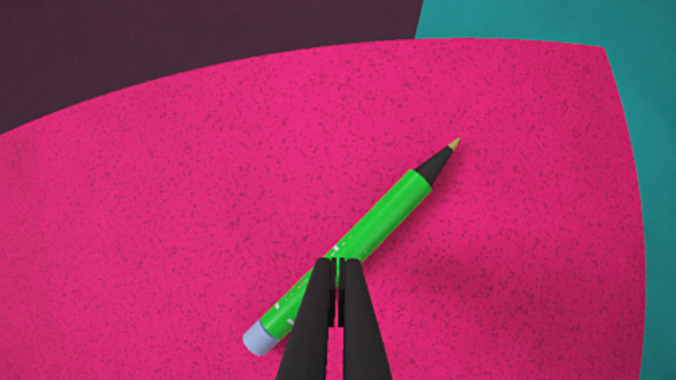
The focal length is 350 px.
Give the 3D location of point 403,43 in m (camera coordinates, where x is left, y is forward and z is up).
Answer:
(-0.031, 0.157, 0.070)

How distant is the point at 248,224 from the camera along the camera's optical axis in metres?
0.149

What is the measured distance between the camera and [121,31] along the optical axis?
543mm

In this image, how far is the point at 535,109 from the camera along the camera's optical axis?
0.148 meters

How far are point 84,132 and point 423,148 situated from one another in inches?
7.27

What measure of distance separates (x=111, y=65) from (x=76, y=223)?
2.243 ft

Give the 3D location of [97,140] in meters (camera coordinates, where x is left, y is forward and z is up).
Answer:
(0.133, 0.162, 0.029)

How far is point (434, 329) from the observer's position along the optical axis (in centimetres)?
13.8

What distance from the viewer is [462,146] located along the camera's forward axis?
0.148 m

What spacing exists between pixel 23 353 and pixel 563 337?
32.2cm

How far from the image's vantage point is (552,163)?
14.4 cm

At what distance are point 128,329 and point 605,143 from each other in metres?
0.263

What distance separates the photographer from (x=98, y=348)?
0.478ft

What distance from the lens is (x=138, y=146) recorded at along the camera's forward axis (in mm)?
159
